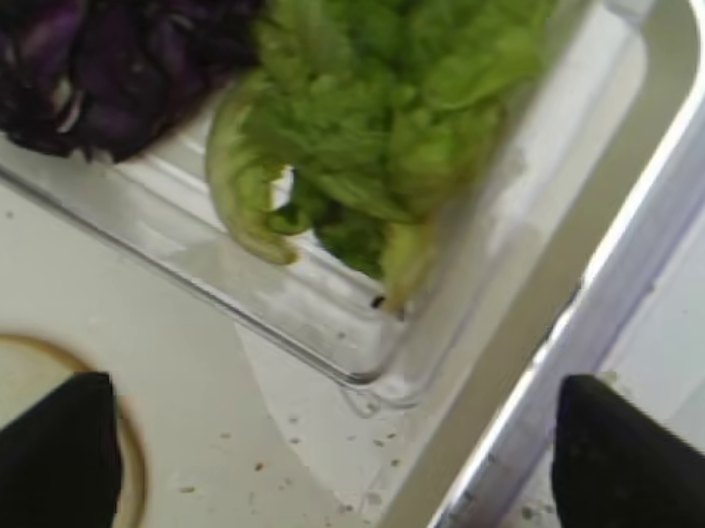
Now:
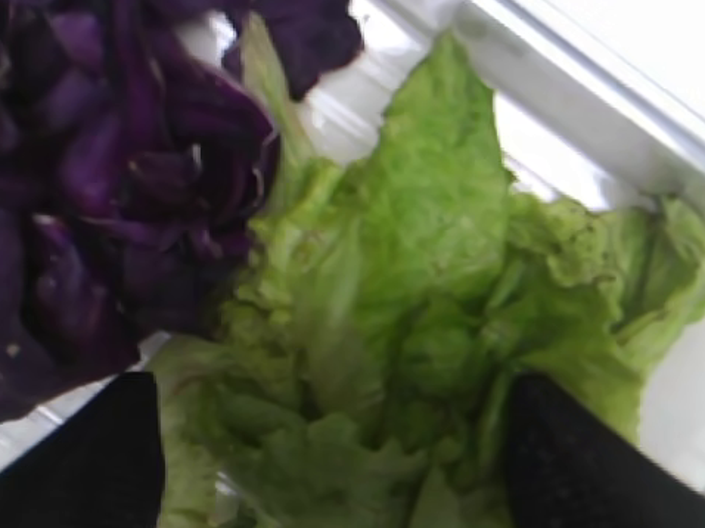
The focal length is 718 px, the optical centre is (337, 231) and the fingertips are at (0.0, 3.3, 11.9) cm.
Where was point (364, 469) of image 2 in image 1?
[346, 105]
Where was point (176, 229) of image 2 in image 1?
[224, 4]
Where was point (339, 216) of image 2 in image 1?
out of view
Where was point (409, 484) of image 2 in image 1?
[381, 120]
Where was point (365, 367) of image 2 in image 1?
[338, 41]
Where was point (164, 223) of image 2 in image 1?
[217, 2]
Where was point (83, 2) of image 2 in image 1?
out of view
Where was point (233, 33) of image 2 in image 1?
out of view
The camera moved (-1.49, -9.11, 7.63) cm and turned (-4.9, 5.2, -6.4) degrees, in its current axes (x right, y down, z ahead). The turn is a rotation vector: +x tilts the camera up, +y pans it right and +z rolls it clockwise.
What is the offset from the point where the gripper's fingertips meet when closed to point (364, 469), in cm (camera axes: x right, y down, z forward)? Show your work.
Same point in image 1: (346, 105)
Lens distortion: small
With the camera's turn undone = (346, 105) rotated by (4.9, -5.2, 6.4) degrees = (298, 38)
Parallax in y = 38 - 469 = -431 px
Pixels from centre = 38 - 231 = -193 px
Depth = (focal length · move down - pixels from centre · move ahead) / parallax = (718 · (-9.11) - (-193) · 7.63) / (-431) = (-6540.98 - (-1472.59)) / (-431) = -5068.39 / (-431) = 11.8 cm
Right of the camera = (x - centre x) · depth / focal length = (364 - 337) · 11.8 / 718 = 0.4 cm
Down from the camera = (y - centre y) · depth / focal length = (469 - 231) · 11.8 / 718 = 3.9 cm
From the fingertips = (right, down, depth) - fingertips = (0.4, 3.9, 11.8) - (0.0, 3.3, 11.9) = (0.4, 0.6, -0.1) cm
Between the fingers? yes
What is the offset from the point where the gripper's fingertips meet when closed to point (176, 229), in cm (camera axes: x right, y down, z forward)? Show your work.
Same point in image 1: (224, 4)
Lens distortion: small
With the camera's turn undone = (224, 4) rotated by (4.9, -5.2, 6.4) degrees = (182, -86)
Parallax in y = -86 - 229 = -315 px
Pixels from centre = -86 - 231 = -317 px
Depth = (focal length · move down - pixels from centre · move ahead) / parallax = (718 · (-9.11) - (-317) · 7.63) / (-315) = (-6540.98 - (-2418.71)) / (-315) = -4122.27 / (-315) = 13.1 cm
Right of the camera = (x - centre x) · depth / focal length = (176 - 337) · 13.1 / 718 = -2.9 cm
Down from the camera = (y - centre y) · depth / focal length = (229 - 231) · 13.1 / 718 = 0.0 cm
From the fingertips = (right, down, depth) - fingertips = (-2.9, 0.0, 13.1) - (0.0, 3.3, 11.9) = (-2.9, -3.3, 1.2) cm
Between the fingers? no
